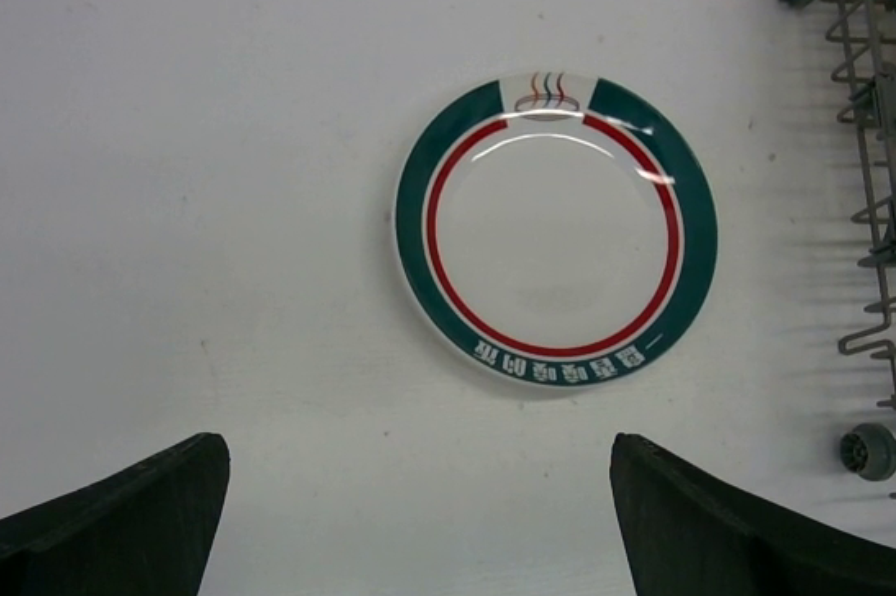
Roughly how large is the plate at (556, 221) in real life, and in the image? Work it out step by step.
True size ≈ 19.9 cm
Edge pixels: (393, 229), (714, 229)
Size in the image = 714 − 393 = 321 px
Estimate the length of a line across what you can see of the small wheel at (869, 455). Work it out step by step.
True size ≈ 3.4 cm
Edge pixels: (869, 424), (869, 480)
Size in the image = 480 − 424 = 56 px
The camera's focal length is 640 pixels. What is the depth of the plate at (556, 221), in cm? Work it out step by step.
Depth = focal length × true size / size in the image = 640 × 19.9 / 321 = 39.7 cm
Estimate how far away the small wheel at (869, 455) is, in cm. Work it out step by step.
Depth = focal length × true size / size in the image = 640 × 3.4 / 56 = 38.9 cm
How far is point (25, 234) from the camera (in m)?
0.381
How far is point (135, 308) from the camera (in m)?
0.381
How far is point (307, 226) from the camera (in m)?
0.397
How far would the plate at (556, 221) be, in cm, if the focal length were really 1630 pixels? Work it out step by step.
Depth = focal length × true size / size in the image = 1630 × 19.9 / 321 = 101.0 cm
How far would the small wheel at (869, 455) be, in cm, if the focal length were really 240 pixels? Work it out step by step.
Depth = focal length × true size / size in the image = 240 × 3.4 / 56 = 14.6 cm
